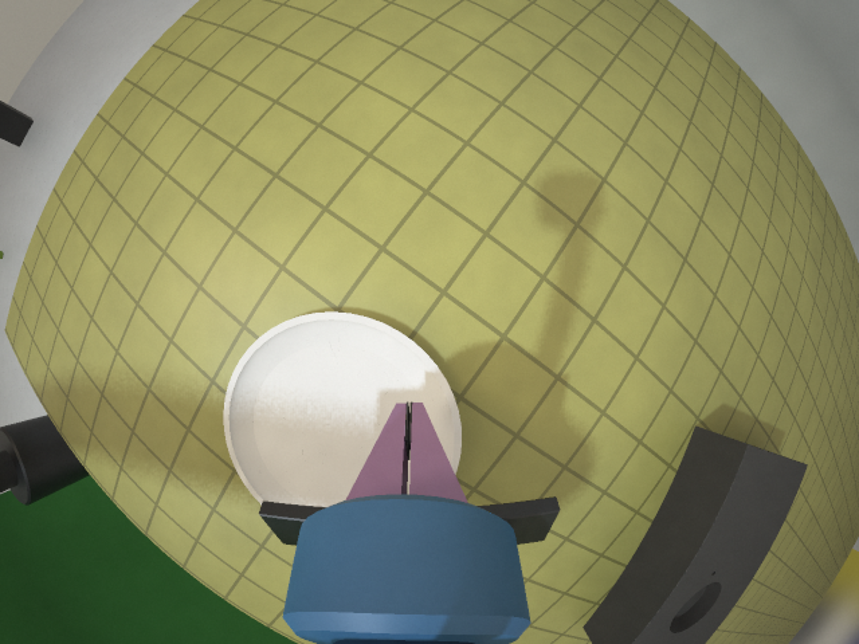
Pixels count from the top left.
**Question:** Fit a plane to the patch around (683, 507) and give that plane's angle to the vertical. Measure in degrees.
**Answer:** 0 degrees

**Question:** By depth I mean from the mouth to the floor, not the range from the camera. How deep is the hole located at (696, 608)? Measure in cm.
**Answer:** 1.7 centimeters

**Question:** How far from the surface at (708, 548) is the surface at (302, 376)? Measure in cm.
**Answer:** 28.1 centimeters

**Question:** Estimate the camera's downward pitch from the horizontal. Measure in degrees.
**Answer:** 87 degrees

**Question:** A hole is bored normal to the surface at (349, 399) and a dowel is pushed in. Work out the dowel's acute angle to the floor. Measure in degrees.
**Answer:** 90 degrees

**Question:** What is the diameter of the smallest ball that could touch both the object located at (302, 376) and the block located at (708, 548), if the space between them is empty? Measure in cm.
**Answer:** 16.9 centimeters

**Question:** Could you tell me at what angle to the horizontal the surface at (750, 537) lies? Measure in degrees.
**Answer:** 0 degrees

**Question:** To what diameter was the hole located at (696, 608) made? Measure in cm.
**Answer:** 5.3 centimeters

